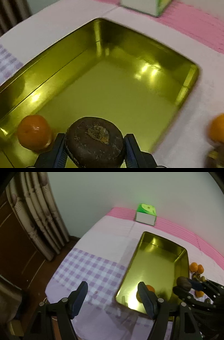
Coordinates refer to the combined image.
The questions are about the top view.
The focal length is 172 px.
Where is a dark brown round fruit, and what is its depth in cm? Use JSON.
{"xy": [95, 148], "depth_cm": 9.1}
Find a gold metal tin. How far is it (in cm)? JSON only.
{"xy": [190, 79], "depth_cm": 19.9}
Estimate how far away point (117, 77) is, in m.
0.239
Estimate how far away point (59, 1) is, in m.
0.406
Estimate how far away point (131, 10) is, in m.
0.344
